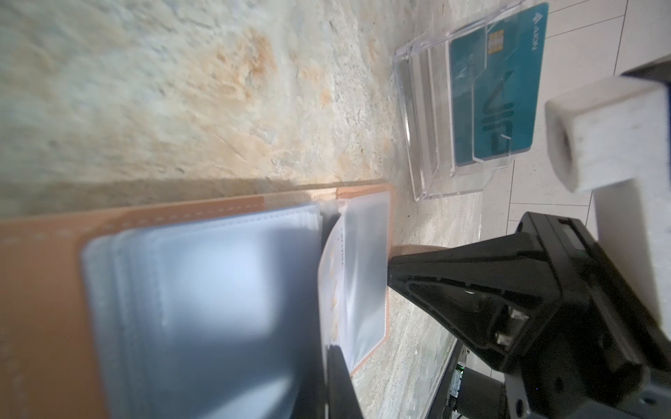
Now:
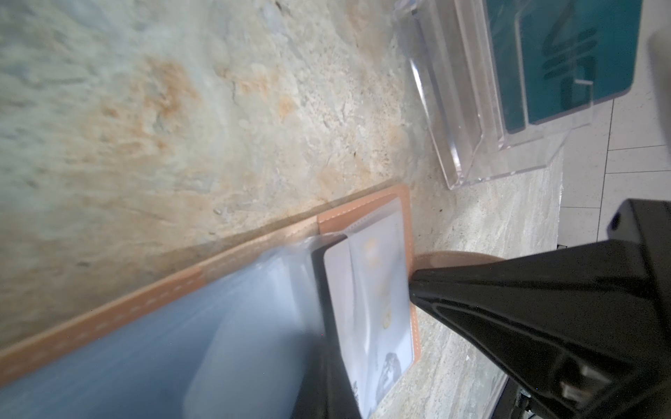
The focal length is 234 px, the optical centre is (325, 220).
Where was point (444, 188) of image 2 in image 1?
[412, 198]
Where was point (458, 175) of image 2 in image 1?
[422, 191]
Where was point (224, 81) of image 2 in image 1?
[293, 64]
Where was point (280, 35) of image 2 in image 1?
[329, 44]
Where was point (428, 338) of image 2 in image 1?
[393, 324]
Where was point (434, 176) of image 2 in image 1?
[407, 186]
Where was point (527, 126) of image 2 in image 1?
[473, 158]
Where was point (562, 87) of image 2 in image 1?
[492, 138]
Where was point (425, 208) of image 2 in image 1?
[399, 210]
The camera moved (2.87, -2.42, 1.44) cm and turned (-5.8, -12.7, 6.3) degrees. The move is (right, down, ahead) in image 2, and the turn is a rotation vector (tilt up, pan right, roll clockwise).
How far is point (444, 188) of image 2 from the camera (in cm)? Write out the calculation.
In image 1: (412, 198)
Lens distortion: small
Without the rotation = (412, 198) rotated by (5.8, 12.7, -6.3) degrees = (475, 156)
Parallax in y = 156 − 188 = -32 px
Pixels from centre = 156 − 220 = -64 px
Depth = (focal length × move down − pixels from centre × move ahead) / parallax = (234 × (-2.42) − (-64) × 1.44) / (-32) = (-566.28 − (-92.16)) / (-32) = -474.12 / (-32) = 14.8 cm
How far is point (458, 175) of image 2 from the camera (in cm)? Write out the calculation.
In image 1: (422, 191)
Lens distortion: small
Without the rotation = (422, 191) rotated by (5.8, 12.7, -6.3) degrees = (487, 146)
Parallax in x = 487 − 458 = 29 px
Pixels from centre = 487 − 325 = 162 px
Depth = (focal length × move right − pixels from centre × move ahead) / parallax = (234 × 2.87 − 162 × 1.44) / 29 = (671.58 − 233.28) / 29 = 438.3 / 29 = 15.1 cm
